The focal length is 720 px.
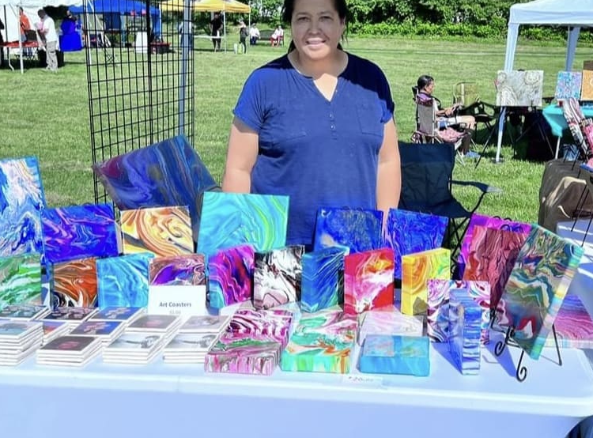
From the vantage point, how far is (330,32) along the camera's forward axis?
2259 mm

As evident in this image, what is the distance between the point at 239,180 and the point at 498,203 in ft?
12.4

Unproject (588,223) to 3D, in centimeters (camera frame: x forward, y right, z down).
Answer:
(270, 113, 2)

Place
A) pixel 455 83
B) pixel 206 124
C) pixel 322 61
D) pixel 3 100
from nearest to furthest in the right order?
pixel 322 61 < pixel 206 124 < pixel 3 100 < pixel 455 83

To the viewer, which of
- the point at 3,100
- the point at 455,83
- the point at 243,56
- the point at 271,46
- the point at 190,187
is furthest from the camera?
the point at 271,46

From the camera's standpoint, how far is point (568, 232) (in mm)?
2718

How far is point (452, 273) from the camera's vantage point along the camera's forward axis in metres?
2.05

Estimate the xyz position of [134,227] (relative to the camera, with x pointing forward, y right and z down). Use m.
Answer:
(2.09, -0.46, 0.02)

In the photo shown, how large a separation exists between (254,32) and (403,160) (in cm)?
2263

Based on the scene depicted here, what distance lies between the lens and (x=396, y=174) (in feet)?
8.43

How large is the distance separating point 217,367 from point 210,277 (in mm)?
382

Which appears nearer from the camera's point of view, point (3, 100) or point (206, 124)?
point (206, 124)

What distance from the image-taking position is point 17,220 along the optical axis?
2259 millimetres

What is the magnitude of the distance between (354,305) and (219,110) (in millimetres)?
8845

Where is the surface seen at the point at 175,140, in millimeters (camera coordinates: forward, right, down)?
(3282, -543, -359)

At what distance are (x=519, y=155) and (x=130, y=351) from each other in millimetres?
6904

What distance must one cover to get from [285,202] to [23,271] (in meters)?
0.72

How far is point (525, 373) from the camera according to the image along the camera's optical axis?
5.22 feet

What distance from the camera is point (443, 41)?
28191mm

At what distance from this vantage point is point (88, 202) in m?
5.72

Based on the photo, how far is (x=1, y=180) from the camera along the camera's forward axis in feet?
7.52

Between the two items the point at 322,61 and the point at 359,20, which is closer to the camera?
the point at 322,61

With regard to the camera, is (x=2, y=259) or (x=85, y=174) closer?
(x=2, y=259)
